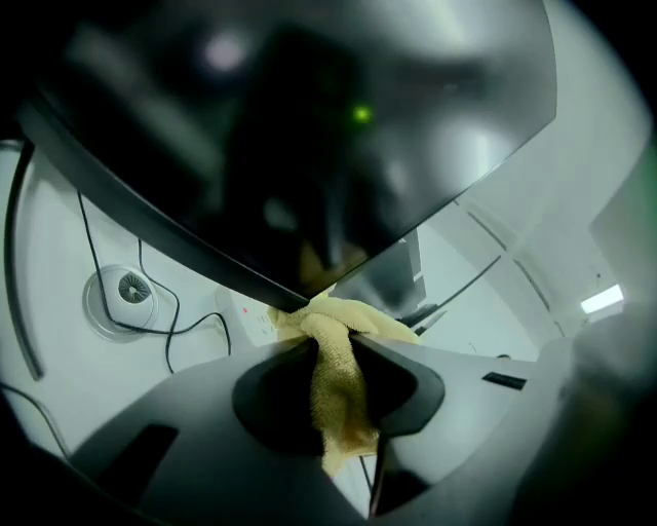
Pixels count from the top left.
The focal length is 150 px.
depth reading for the spot at pixel x=461, y=224 = 9.3ft.
depth reading for the spot at pixel x=464, y=236 = 8.9ft.
depth reading for the spot at pixel x=446, y=235 = 9.6ft.
depth reading for the spot at pixel x=452, y=241 = 9.2ft.
depth reading for the spot at pixel x=456, y=230 = 9.3ft.
depth reading for the spot at pixel x=451, y=254 = 8.9ft.
the spot at pixel x=434, y=258 depth from viewpoint = 9.4ft.
